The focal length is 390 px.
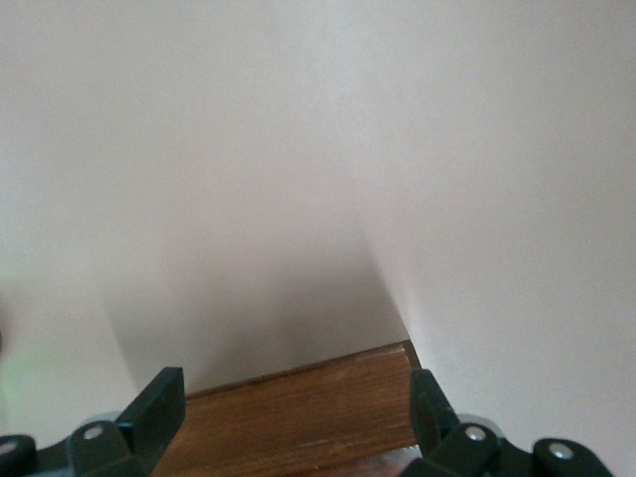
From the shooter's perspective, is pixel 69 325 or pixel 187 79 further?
pixel 69 325

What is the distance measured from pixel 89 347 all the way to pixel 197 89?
403 mm

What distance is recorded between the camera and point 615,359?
0.51 m

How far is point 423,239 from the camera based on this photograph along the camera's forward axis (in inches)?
19.88

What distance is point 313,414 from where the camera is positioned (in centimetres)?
41.2

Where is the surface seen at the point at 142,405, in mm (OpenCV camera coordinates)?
(-59, 54, 126)

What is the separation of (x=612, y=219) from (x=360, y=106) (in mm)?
350

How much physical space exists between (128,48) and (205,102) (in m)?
0.12

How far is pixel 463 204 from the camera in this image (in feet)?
1.62

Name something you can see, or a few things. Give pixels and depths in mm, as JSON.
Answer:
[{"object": "box", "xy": [297, 422], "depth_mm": 406}]

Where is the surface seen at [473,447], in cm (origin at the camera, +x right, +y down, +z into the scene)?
(4.0, 5.3, 9.9)

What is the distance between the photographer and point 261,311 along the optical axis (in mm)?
536

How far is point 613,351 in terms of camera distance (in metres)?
0.51

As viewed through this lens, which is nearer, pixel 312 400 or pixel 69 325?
pixel 312 400

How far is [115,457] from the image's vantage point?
94 mm

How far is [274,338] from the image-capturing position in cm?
54.0

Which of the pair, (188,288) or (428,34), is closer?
(428,34)

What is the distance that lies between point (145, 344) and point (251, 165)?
30.2 cm
